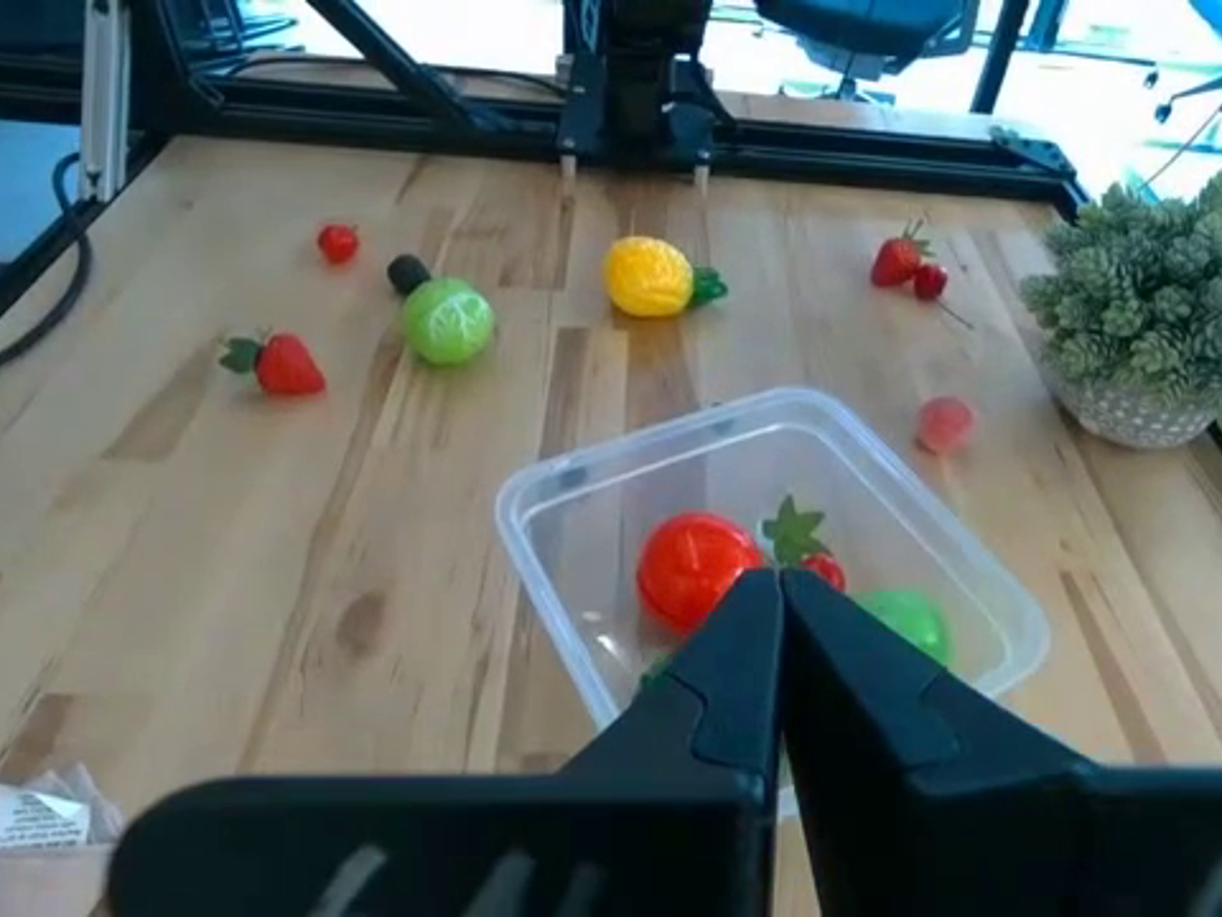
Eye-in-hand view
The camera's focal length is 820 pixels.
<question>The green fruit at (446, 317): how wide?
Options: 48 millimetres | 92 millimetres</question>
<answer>48 millimetres</answer>
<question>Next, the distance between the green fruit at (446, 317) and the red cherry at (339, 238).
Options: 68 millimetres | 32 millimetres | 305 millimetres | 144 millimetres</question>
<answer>144 millimetres</answer>
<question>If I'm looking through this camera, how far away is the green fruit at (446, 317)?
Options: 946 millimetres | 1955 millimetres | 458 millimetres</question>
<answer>458 millimetres</answer>
